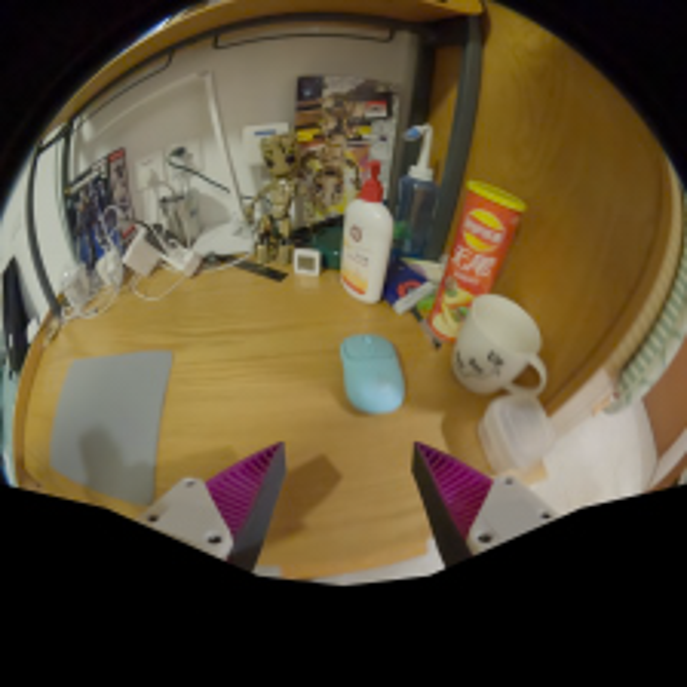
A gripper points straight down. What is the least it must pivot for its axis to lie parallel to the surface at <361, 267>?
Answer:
about 0°
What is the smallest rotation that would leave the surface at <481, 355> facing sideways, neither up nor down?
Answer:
about 0°
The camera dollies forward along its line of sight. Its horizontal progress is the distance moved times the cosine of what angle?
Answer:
about 49°
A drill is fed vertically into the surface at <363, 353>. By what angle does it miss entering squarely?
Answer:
about 6°
